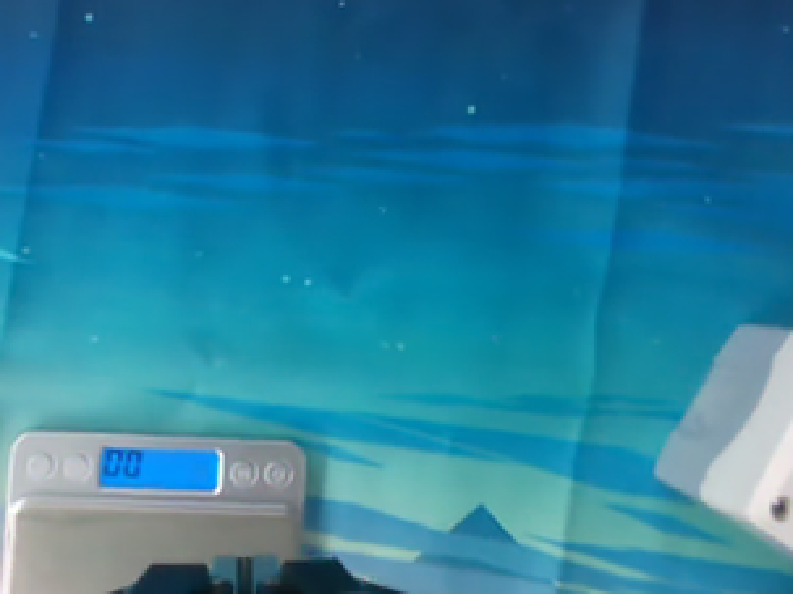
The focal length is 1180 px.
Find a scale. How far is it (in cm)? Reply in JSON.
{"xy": [129, 501], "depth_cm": 41.9}
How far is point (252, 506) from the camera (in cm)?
42.4
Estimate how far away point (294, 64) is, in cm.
43.6
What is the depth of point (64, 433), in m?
0.420
